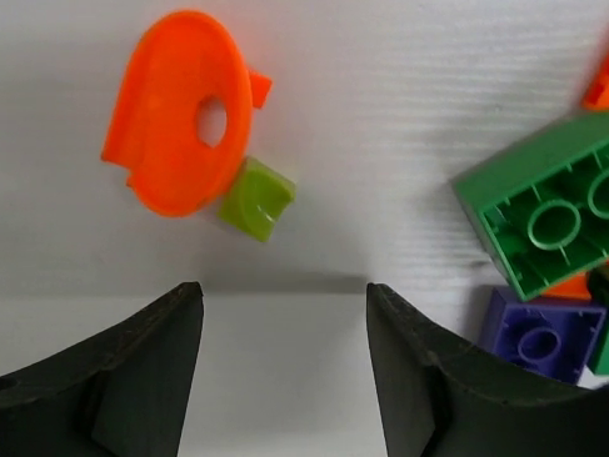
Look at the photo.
Measure how far the point at [164, 241] and the point at [485, 292] are from each other. (Unit: centimetres)
Answer: ~10.3 cm
Range to the point at [261, 322] in centimetres?
Answer: 16.2 cm from the camera.
Report the depth value at the point at [509, 207]. (Unit: centimetres)
Answer: 12.9 cm or so.
I'm wondering how far the point at [509, 207] is from the point at [101, 395]. (Unit: centimetres)
Answer: Estimated: 10.6 cm.
Determine whether the point at [485, 292] is located at a distance greater than 8.7 cm from the camera.
Answer: yes
I want to know how far the point at [164, 241] is from the camera. (Unit: centimetres)
Answer: Roughly 15.0 cm from the viewpoint.
